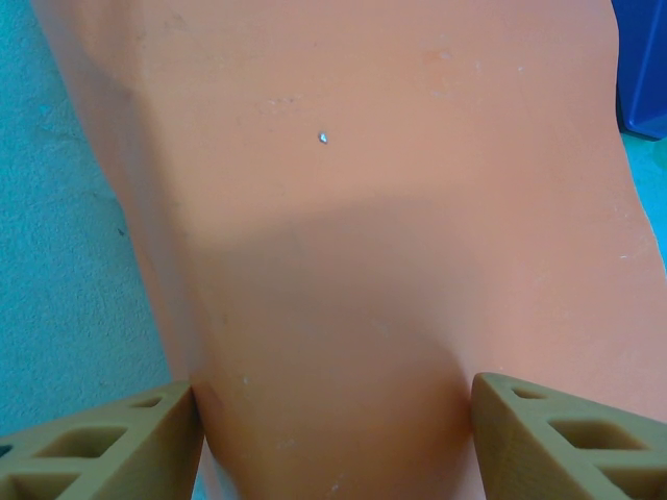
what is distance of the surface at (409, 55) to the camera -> 10.5 centimeters
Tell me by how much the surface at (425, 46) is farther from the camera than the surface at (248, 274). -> 2.6 centimeters
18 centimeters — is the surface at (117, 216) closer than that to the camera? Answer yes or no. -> yes
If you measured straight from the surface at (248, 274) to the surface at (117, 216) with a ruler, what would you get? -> 6.2 centimeters
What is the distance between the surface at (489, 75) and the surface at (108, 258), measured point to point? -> 12.1 centimeters
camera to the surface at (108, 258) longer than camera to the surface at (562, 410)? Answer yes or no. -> yes
